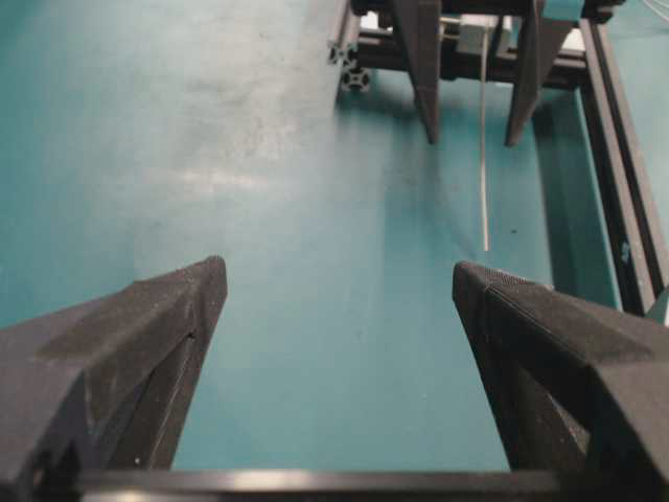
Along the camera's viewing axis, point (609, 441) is 9.3 cm out.
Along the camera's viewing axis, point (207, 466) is 28.4 cm out.
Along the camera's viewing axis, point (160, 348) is 11.9 cm out.
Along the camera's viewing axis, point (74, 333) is 10.2 cm out.
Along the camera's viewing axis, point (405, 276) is 35.5 cm out.
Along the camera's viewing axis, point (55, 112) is 43.0 cm out.
